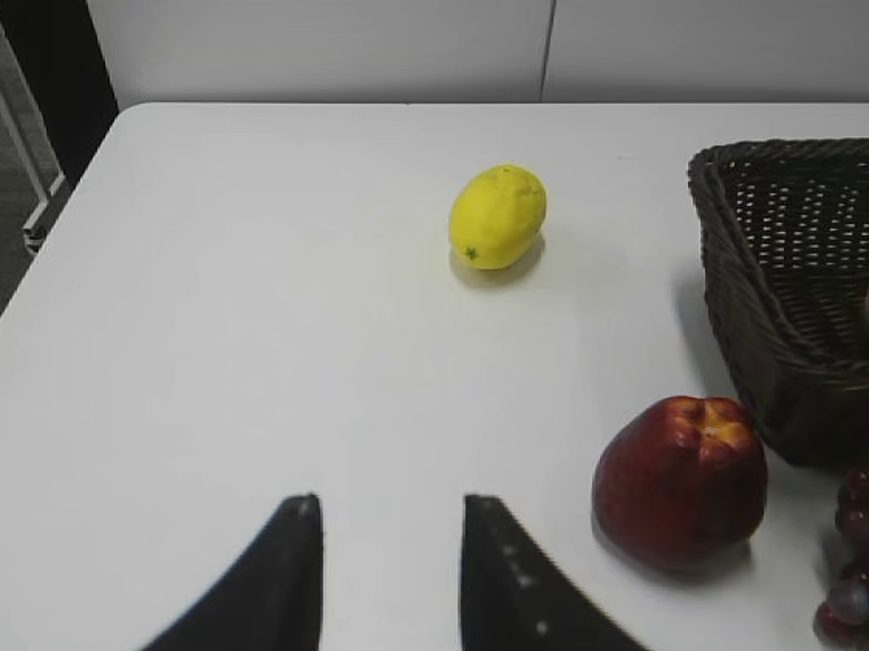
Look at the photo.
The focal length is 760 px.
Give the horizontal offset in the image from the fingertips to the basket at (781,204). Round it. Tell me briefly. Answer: That's 23 cm to the right.
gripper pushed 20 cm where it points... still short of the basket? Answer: Yes
